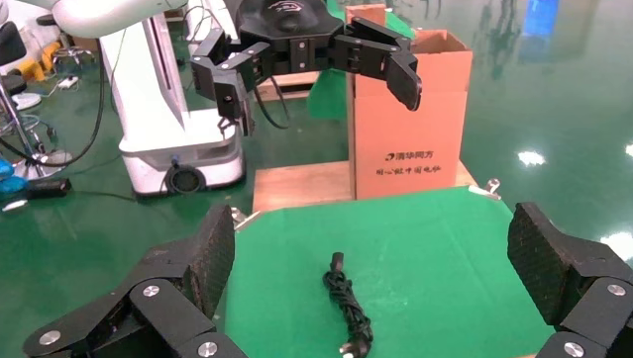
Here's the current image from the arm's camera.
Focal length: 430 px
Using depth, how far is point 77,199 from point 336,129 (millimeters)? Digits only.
1510

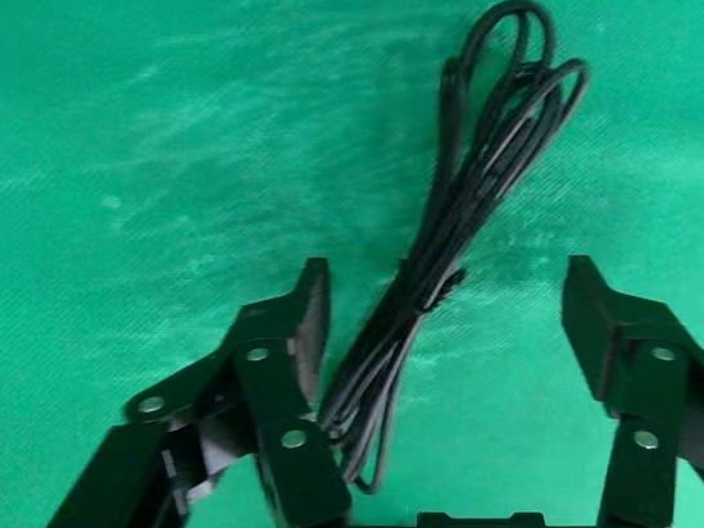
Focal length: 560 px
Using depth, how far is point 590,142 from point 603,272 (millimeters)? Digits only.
41

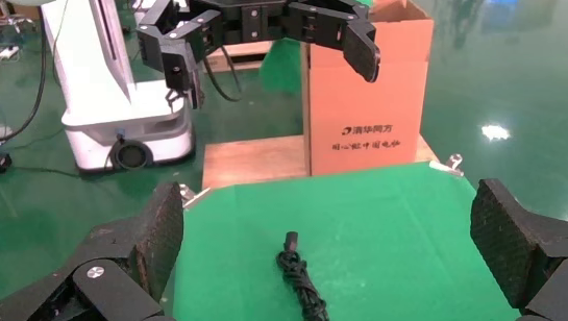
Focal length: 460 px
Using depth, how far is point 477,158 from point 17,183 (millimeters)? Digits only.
2174

